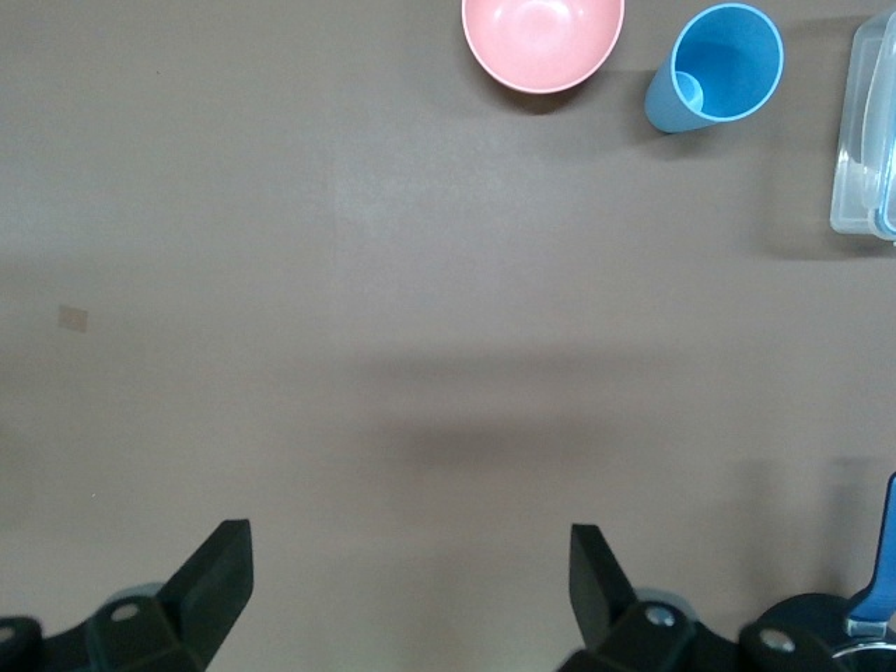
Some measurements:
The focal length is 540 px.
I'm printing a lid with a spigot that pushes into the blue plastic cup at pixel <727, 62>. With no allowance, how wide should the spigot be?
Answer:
76 millimetres
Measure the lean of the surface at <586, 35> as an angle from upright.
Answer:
48°
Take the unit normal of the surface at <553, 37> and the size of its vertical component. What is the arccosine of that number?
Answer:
11°
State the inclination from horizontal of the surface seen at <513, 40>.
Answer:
11°
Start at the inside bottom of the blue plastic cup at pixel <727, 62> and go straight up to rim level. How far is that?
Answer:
98 millimetres
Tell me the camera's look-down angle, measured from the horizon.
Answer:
81°
